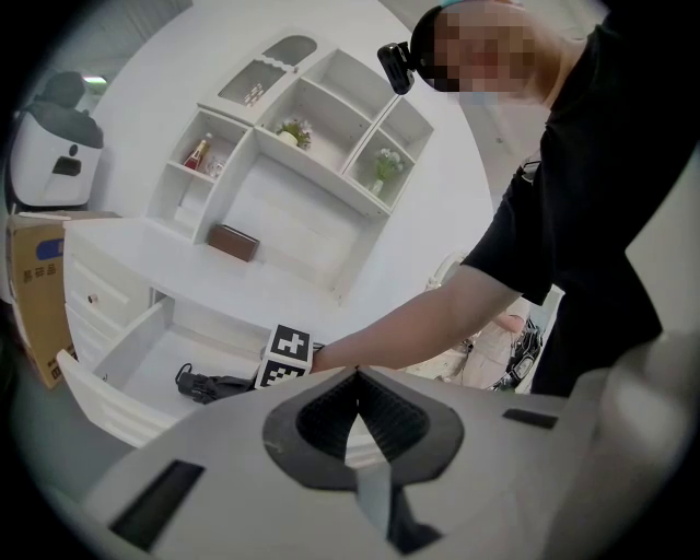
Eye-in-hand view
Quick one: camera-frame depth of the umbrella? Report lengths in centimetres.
Somewhere near 18.8 cm.
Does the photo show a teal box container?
Nope
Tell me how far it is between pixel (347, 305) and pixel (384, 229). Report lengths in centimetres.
That's roughly 42.3 cm.
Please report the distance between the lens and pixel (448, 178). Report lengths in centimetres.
Looks like 112.5 cm.
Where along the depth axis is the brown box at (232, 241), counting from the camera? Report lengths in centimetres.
61.7 cm, roughly.
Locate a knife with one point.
I don't see any knife in this image.
